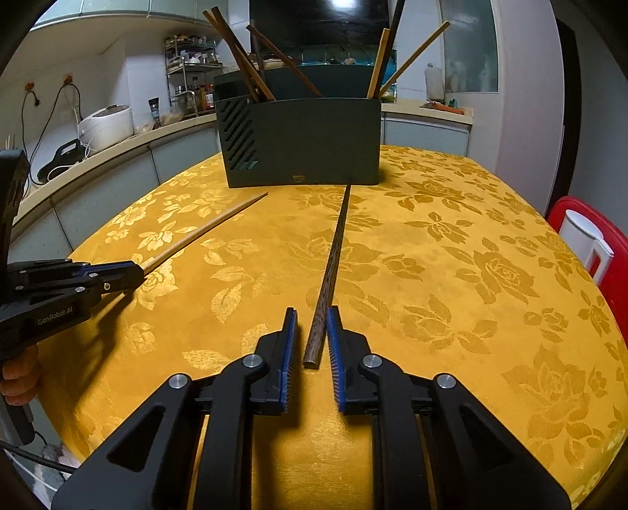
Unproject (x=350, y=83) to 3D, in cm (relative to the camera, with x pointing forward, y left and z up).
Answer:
(25.4, -5.1, 22.9)

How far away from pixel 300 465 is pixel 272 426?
0.072 feet

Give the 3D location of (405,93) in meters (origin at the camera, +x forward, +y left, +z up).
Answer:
(1.173, -0.584, 1.023)

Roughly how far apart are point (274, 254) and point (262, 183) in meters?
0.166

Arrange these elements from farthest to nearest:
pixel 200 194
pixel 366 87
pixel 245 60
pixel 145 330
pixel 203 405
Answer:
pixel 200 194
pixel 366 87
pixel 245 60
pixel 145 330
pixel 203 405

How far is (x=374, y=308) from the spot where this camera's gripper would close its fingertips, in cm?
3.8

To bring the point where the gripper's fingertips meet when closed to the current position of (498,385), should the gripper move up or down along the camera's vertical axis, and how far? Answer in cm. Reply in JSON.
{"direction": "down", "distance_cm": 3.1}

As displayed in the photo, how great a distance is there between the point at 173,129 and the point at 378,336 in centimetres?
102.7

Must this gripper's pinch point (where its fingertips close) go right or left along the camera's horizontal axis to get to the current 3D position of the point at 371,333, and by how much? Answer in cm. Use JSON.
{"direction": "right", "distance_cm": 3.1}

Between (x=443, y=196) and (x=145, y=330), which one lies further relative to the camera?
(x=443, y=196)

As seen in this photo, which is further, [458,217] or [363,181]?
[363,181]

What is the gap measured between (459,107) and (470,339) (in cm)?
121.0

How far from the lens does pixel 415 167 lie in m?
0.375

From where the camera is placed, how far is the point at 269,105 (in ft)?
0.811

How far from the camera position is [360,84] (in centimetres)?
25.4

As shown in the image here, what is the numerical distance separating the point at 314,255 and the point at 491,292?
13.8 cm

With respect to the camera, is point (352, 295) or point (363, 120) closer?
point (352, 295)

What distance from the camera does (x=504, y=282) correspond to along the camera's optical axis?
144mm

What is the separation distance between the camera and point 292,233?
0.689 feet

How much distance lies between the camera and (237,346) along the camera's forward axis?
0.120 metres

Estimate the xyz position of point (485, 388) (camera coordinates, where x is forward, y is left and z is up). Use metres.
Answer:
(0.086, -0.089, -0.067)

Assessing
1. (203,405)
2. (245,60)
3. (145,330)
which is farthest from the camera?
(245,60)

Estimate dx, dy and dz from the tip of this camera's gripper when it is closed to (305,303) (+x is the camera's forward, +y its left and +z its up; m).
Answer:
(0.015, 0.005, 0.009)

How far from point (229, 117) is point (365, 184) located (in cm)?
19.8

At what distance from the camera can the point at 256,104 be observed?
247mm

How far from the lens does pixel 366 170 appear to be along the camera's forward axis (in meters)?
0.291

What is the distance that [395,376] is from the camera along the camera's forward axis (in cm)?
6.8
